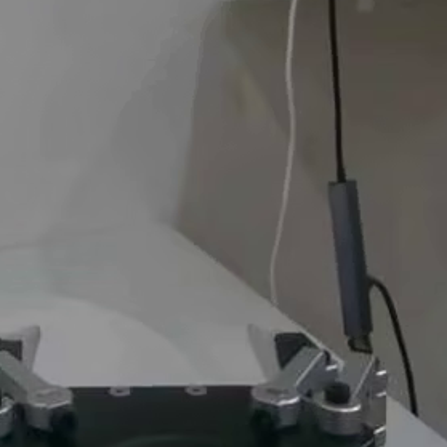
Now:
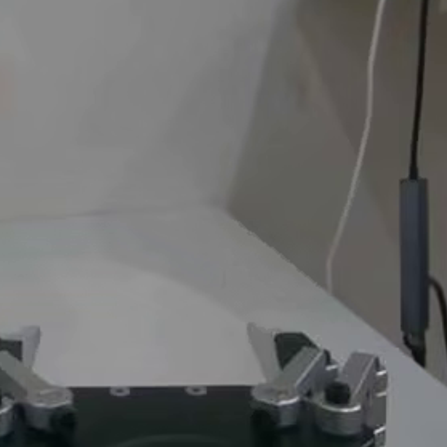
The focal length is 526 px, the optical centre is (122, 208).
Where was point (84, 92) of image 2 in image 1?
[15, 121]
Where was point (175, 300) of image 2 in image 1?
[110, 327]
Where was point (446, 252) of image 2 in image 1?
[401, 246]
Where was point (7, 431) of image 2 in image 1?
on the gripper
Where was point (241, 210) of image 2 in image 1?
[190, 225]
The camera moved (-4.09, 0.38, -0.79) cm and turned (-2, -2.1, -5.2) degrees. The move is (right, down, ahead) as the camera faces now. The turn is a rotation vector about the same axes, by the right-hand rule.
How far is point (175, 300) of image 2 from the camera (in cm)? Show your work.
Match in image 1: (110, 327)
Lens distortion: small
Corrected for the turn = (110, 327) rotated by (2, 2.1, 5.2) degrees = (119, 307)
Shift in x = 119 - 175 = -56 px
Pixels from centre = 119 - 122 = -3 px
Depth = (focal length · move right - pixels from centre · move ahead) / shift = (526 · (-4.09) - (-3) · (-0.79)) / (-56) = (-2151.34 - 2.37) / (-56) = -2153.71 / (-56) = 38.5 cm
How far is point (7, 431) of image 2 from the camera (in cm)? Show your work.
Match in image 1: it moves with the camera, so can't triangulate
Estimated depth ≈ 14.1 cm
